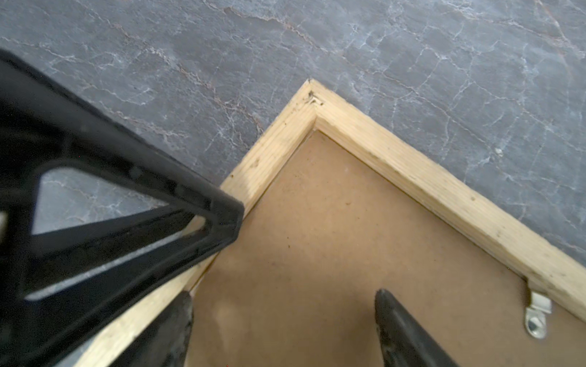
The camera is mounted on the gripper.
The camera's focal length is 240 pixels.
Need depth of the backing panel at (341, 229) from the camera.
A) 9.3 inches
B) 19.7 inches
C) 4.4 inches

C) 4.4 inches

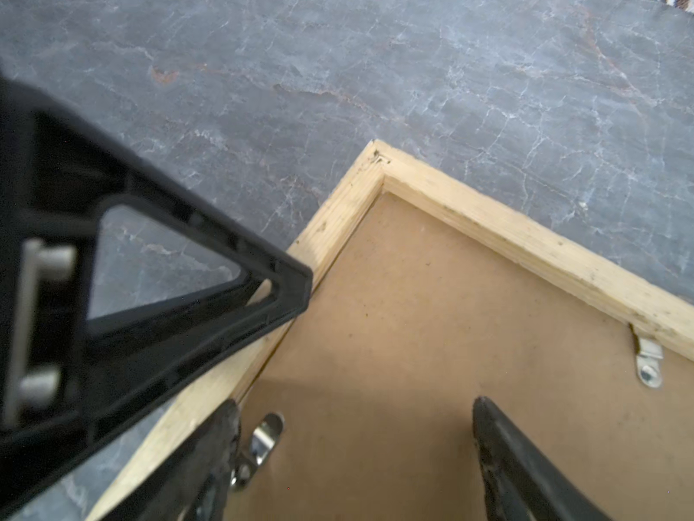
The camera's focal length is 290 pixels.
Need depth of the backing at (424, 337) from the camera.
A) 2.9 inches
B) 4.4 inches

B) 4.4 inches

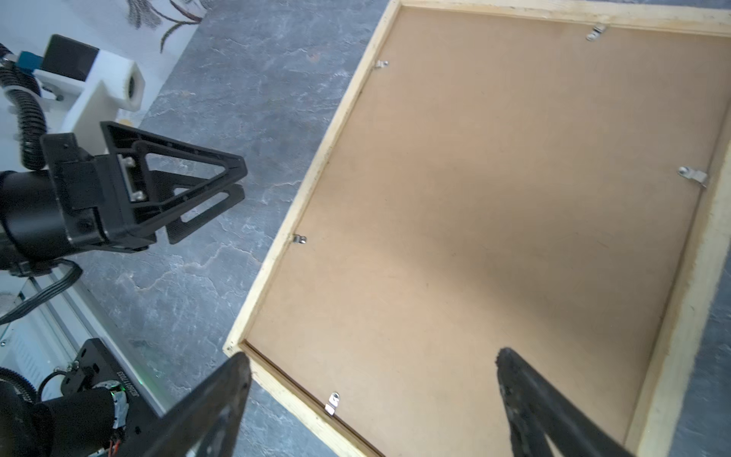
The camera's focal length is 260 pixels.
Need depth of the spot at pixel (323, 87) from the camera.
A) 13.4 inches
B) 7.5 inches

A) 13.4 inches

